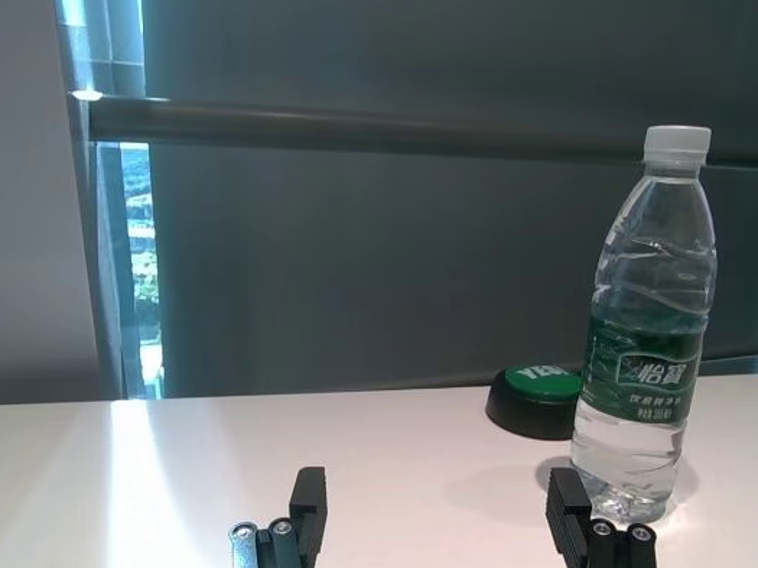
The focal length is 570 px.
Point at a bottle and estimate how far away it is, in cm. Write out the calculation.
Position in the image: (659, 259)
Opposite edges: (618, 520), (679, 126)
Apparent size = √((679 - 618)² + (520 - 126)²) = 399 px
Actual size ≈ 21.8 cm
Distance from the camera = focal length × actual size / apparent size = 570 × 21.8 / 399 = 31.1 cm
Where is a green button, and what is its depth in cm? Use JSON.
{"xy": [543, 380], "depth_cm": 44.7}
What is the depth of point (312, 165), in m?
0.876
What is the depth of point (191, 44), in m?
0.782
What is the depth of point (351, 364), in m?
1.005
